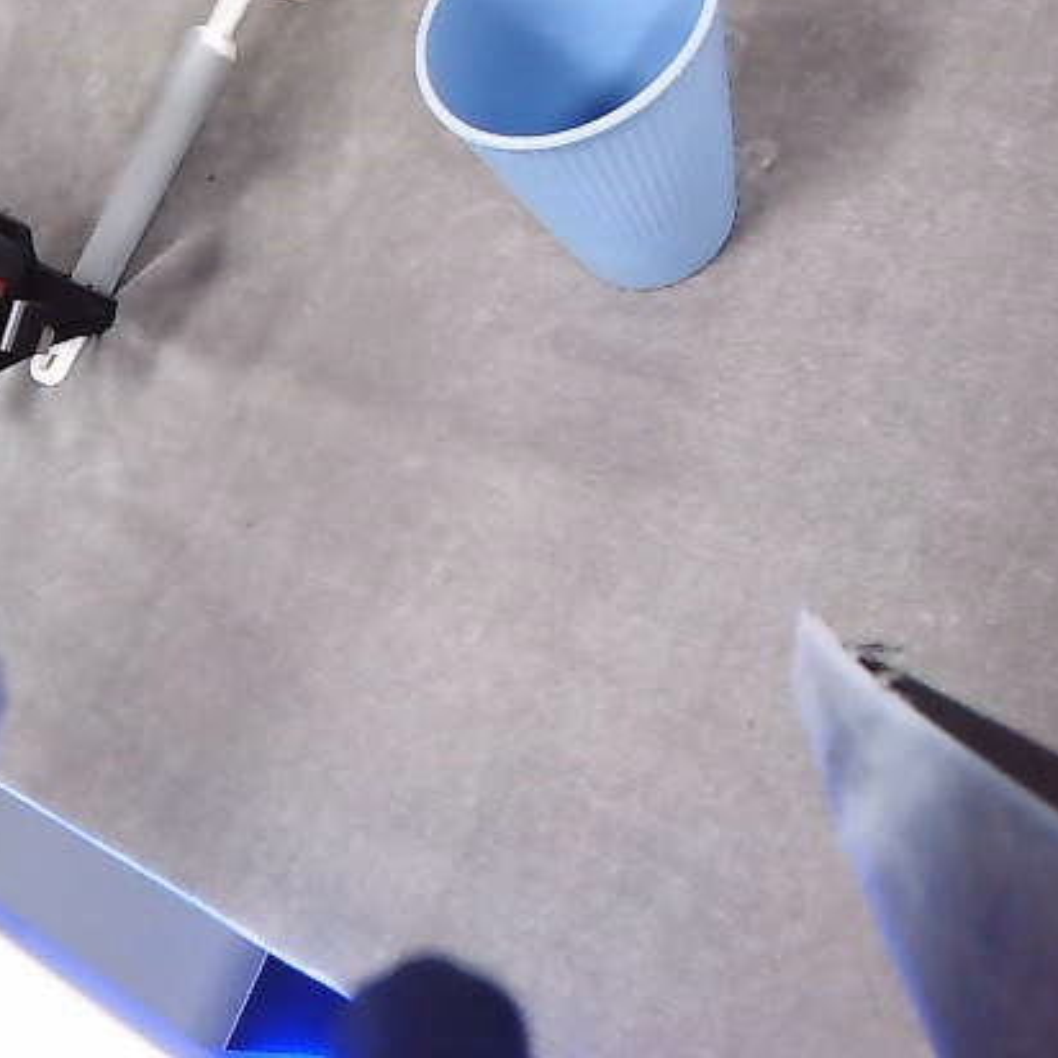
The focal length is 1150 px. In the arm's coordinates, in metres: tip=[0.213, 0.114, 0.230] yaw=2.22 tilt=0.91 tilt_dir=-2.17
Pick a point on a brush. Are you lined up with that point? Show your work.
Brush: at (157, 145)
Where the gripper would land if it went straight down: (705, 879)
Offset right in the image ≈ -0.189 m
Offset up in the image ≈ 0.290 m
Image right, in the arm's axes = (cos(yaw), sin(yaw)) = (cos(2.22), sin(2.22)) = (-0.605, 0.797)
Image up, in the arm's axes = (-sin(yaw), cos(yaw)) = (-0.797, -0.605)
Move = offset right × image right + offset up × image up = -0.189 × (-0.605, 0.797) + 0.290 × (-0.797, -0.605) = (-0.117, -0.326) m
New position = tip + move = (0.213, 0.114) + (-0.117, -0.326) = (0.096, -0.212) m
Distance to move = √((-0.117)² + (-0.326)²) = 0.346 m
Lined up (within 0.02 m)? 0.346 ≥ 0.02, so no
